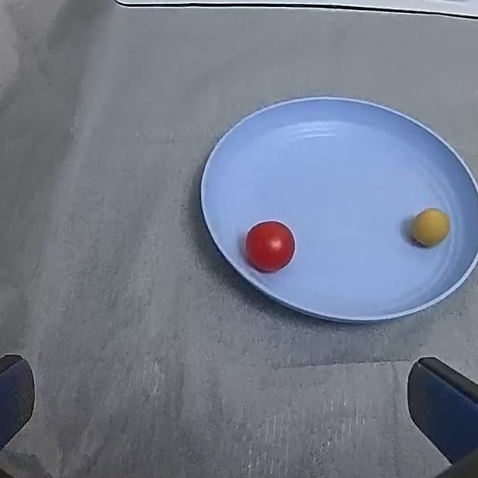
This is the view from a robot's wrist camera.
Q: Suppose someone pokes the yellow-green fruit located at x=428, y=227 so it slides left in the picture; does it go toward the centre or away from the centre of the frame?
A: toward the centre
Q: Which of the two gets the smaller horizontal pixel coordinate, the yellow-green fruit located at x=428, y=227 or the red tomato located at x=269, y=241?
A: the red tomato
Q: Which side, right or left, should the arm veer to avoid clipping the blue plate located at x=342, y=172?
A: left
Q: If you resized a life-size image of the blue plate located at x=342, y=172 to match the actual dimensions of the red tomato located at x=269, y=241, would you be enlarging it?
A: no
Q: If one arm comes in from the left edge of the photo and another from the right, which arm is nearer to the blue plate located at x=342, y=172, right or left?
A: right
